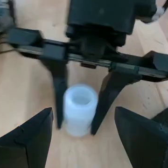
**Question:** Along the gripper's forward direction, how far do the fingertips have left to the small white bottle seen at column 79, row 109? Give it in cm.
**Answer:** 2.3

